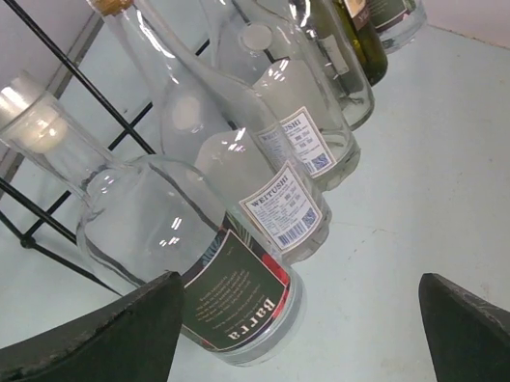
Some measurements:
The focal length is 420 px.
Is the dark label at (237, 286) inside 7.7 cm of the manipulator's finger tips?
no
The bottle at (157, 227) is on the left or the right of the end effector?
left
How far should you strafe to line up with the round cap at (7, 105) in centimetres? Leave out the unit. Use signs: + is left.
13.4
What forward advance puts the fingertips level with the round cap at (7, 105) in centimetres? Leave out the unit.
8.4
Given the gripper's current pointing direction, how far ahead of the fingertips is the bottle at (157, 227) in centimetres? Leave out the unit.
7.2
